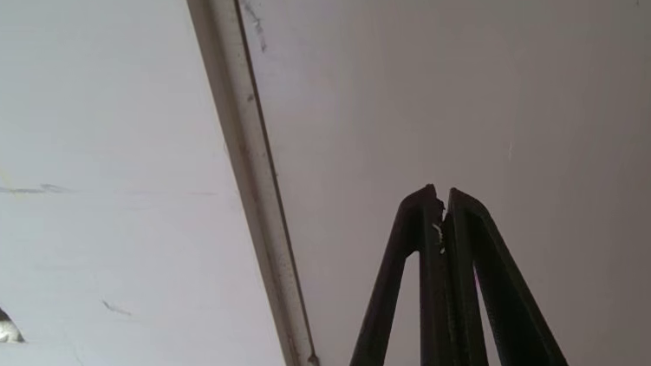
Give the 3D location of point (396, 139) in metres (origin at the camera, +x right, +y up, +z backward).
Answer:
(0.077, 0.047, -0.599)

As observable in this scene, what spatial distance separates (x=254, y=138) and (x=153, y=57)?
0.428 ft

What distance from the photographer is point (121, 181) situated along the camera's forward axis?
0.664 metres

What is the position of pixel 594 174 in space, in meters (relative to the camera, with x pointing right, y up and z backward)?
(0.287, 0.010, -0.575)

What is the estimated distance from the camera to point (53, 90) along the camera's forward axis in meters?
0.610

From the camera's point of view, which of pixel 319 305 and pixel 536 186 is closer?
pixel 536 186

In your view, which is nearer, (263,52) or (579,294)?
(263,52)

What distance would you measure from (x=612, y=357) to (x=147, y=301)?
64.9 centimetres

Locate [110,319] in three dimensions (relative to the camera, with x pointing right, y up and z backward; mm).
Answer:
(-303, -195, -827)

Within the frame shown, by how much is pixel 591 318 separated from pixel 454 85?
0.383 meters

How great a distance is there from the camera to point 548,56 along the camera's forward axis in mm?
515

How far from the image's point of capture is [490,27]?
51.1cm

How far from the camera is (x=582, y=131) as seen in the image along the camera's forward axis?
1.803ft

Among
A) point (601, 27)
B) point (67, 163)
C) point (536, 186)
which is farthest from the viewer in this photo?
point (67, 163)

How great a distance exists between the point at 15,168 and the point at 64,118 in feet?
0.363

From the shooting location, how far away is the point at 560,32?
0.501 metres

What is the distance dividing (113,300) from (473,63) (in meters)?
0.574

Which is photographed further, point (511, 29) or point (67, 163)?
point (67, 163)

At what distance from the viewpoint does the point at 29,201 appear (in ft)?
2.333

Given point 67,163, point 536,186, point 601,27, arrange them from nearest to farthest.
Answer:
point 601,27, point 536,186, point 67,163

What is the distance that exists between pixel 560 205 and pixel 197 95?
1.318ft

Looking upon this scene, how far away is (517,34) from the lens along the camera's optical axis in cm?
51.0

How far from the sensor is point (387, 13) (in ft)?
1.721
